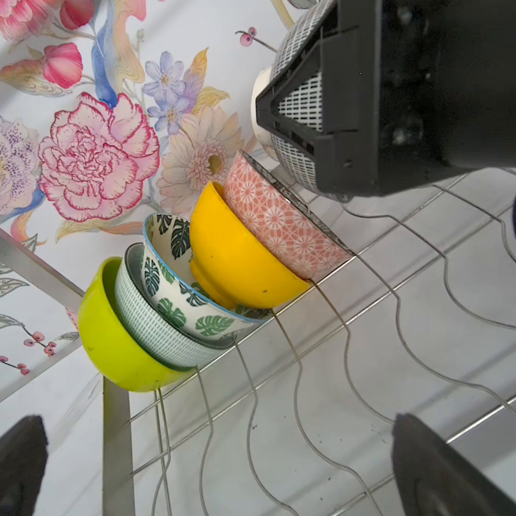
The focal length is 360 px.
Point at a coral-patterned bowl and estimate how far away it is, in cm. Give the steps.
Pixel: (272, 212)
Opposite edges: (230, 170), (330, 270)
Apparent span = √((330 - 230)² + (270 - 170)²) = 141 px
Physical span ≈ 9.6 cm
Depth = focal length × physical span / apparent span = 360 × 9.6 / 141 = 24.5 cm
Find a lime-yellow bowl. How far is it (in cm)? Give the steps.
Pixel: (133, 370)
Opposite edges: (91, 284), (154, 389)
Apparent span = √((154 - 91)² + (389 - 284)²) = 122 px
Physical span ≈ 8.7 cm
Depth = focal length × physical span / apparent span = 360 × 8.7 / 122 = 25.7 cm
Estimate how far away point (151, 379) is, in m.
0.263
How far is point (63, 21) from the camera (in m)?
0.354
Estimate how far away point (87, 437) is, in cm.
37.7
